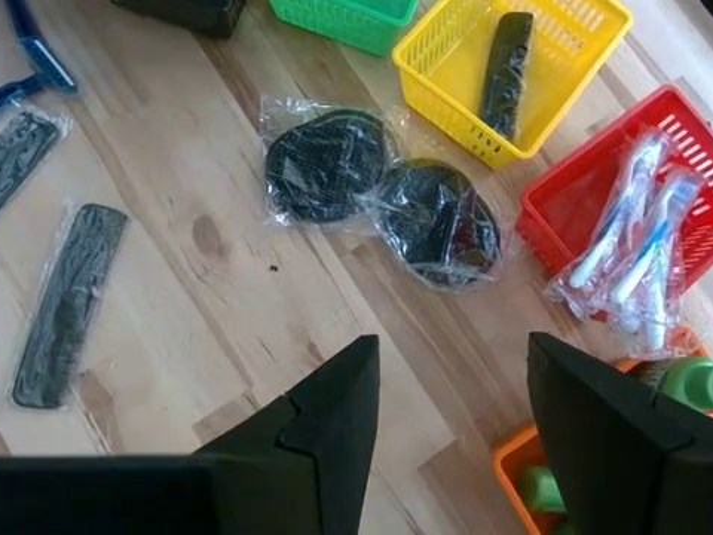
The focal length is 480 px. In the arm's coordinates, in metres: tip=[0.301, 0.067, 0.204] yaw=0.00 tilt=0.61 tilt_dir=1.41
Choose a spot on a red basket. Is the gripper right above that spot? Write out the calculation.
Red basket: pixel (565, 199)
Spot straight below the gripper: (393, 374)
Error right in the image ≈ 0.129 m
Error up in the image ≈ 0.130 m
Image right, in the arm's axes = (cos(yaw), sin(yaw)) = (cos(0.00), sin(0.00)) = (1.000, 0.000)
Image up, in the arm's axes = (-sin(yaw), cos(yaw)) = (0.000, 1.000)
Move = error right × image right + error up × image up = 0.129 × (1.000, 0.000) + 0.130 × (0.000, 1.000) = (0.129, 0.130) m
New position = tip + move = (0.301, 0.067) + (0.129, 0.130) = (0.430, 0.197) m
Distance to move = √(0.129² + 0.130²) = 0.183 m
Lined up (within 0.02 m)? 0.183 ≥ 0.02, so no
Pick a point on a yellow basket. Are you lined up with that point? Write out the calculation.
Yellow basket: pixel (440, 57)
Spot straight below the gripper: (393, 374)
Error right in the image ≈ 0.033 m
Error up in the image ≈ 0.236 m
Image right, in the arm's axes = (cos(yaw), sin(yaw)) = (cos(0.00), sin(0.00)) = (1.000, 0.000)
Image up, in the arm's axes = (-sin(yaw), cos(yaw)) = (0.000, 1.000)
Move = error right × image right + error up × image up = 0.033 × (1.000, 0.000) + 0.236 × (0.000, 1.000) = (0.033, 0.236) m
New position = tip + move = (0.301, 0.067) + (0.033, 0.236) = (0.334, 0.303) m
Distance to move = √(0.033² + 0.236²) = 0.238 m
Lined up (within 0.02 m)? 0.238 ≥ 0.02, so no
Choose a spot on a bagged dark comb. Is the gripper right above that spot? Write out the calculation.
Bagged dark comb: pixel (86, 254)
Spot straight below the gripper: (393, 374)
Error right in the image ≈ -0.197 m
Error up in the image ≈ 0.073 m
Image right, in the arm's axes = (cos(yaw), sin(yaw)) = (cos(0.00), sin(0.00)) = (1.000, 0.000)
Image up, in the arm's axes = (-sin(yaw), cos(yaw)) = (0.000, 1.000)
Move = error right × image right + error up × image up = -0.197 × (1.000, 0.000) + 0.073 × (0.000, 1.000) = (-0.197, 0.073) m
New position = tip + move = (0.301, 0.067) + (-0.197, 0.073) = (0.104, 0.140) m
Distance to move = √((-0.197)² + 0.073²) = 0.210 m
Lined up (within 0.02 m)? 0.210 ≥ 0.02, so no
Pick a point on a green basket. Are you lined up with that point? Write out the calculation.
Green basket: pixel (364, 23)
Spot straight below the gripper: (393, 374)
Error right in the image ≈ -0.025 m
Error up in the image ≈ 0.229 m
Image right, in the arm's axes = (cos(yaw), sin(yaw)) = (cos(0.00), sin(0.00)) = (1.000, 0.000)
Image up, in the arm's axes = (-sin(yaw), cos(yaw)) = (0.000, 1.000)
Move = error right × image right + error up × image up = -0.025 × (1.000, 0.000) + 0.229 × (0.000, 1.000) = (-0.025, 0.229) m
New position = tip + move = (0.301, 0.067) + (-0.025, 0.229) = (0.276, 0.296) m
Distance to move = √((-0.025)² + 0.229²) = 0.230 m
Lined up (within 0.02 m)? 0.230 ≥ 0.02, so no
